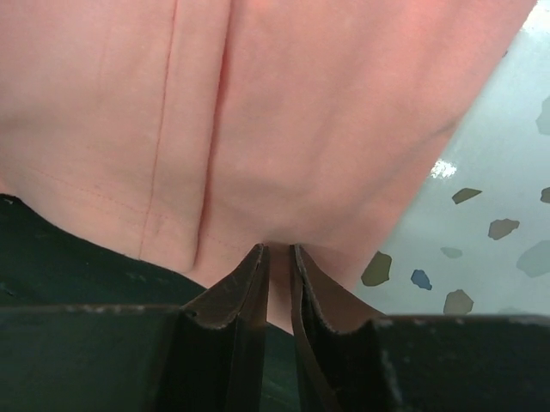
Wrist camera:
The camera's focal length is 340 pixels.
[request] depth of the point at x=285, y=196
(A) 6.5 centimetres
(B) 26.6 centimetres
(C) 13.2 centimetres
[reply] C
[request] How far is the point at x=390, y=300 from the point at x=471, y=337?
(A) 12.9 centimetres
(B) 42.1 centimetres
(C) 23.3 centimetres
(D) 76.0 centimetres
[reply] A
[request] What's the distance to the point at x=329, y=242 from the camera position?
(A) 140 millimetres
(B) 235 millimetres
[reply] A
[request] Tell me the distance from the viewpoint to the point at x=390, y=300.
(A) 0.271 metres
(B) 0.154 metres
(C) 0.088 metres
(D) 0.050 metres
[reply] B
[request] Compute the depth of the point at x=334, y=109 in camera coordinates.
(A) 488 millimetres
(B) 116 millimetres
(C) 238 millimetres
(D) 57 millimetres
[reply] B
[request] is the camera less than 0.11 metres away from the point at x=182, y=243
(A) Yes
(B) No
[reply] B
